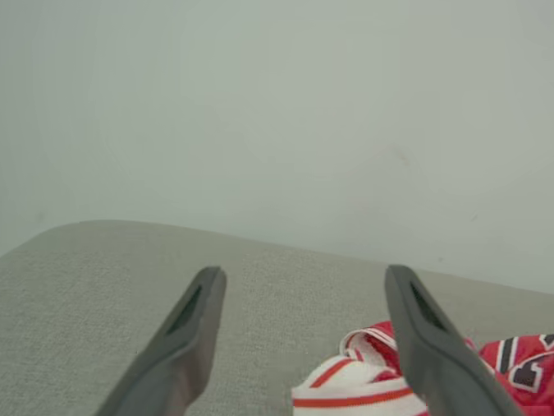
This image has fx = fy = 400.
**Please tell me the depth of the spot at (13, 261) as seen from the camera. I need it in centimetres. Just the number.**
35.7

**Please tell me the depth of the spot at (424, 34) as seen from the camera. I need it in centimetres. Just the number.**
57.3

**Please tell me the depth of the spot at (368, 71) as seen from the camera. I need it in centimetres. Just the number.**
59.6

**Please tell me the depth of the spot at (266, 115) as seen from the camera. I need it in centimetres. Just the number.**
63.0

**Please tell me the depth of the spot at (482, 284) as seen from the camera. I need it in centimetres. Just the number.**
42.7

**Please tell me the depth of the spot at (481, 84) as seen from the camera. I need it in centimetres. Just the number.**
59.1

